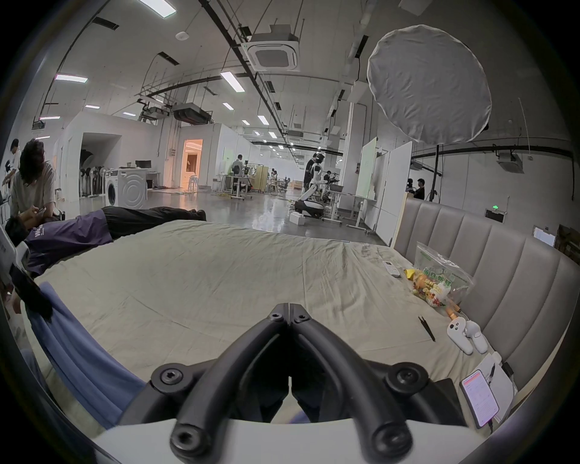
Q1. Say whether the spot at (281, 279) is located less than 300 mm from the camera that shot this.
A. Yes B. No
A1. B

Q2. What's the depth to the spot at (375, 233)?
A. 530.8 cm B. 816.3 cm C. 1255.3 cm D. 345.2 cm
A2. D

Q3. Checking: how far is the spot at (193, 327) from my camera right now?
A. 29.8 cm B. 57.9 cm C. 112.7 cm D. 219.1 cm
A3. A

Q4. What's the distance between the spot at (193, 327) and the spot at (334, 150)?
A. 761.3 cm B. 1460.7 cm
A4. A

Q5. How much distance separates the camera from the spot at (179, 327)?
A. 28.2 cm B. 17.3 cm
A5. A

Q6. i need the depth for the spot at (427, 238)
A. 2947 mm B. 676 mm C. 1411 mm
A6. B

